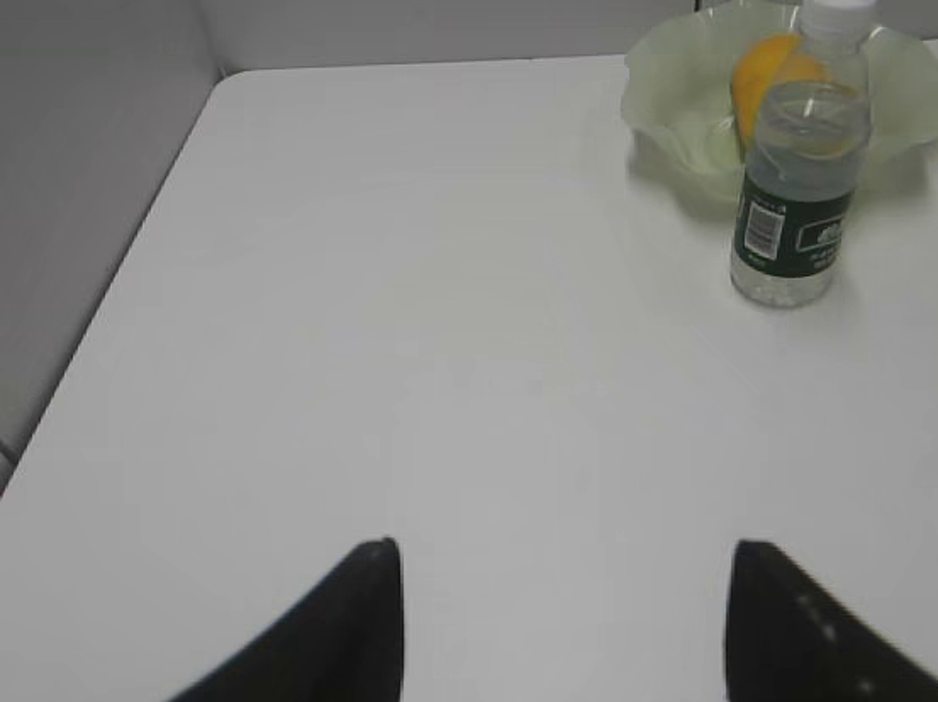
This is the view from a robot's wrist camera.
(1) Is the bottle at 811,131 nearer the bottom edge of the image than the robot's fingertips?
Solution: no
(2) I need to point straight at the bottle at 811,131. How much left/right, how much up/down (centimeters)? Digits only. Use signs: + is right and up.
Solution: (12.4, 4.2)
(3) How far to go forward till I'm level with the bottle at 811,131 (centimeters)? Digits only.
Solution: 32.1
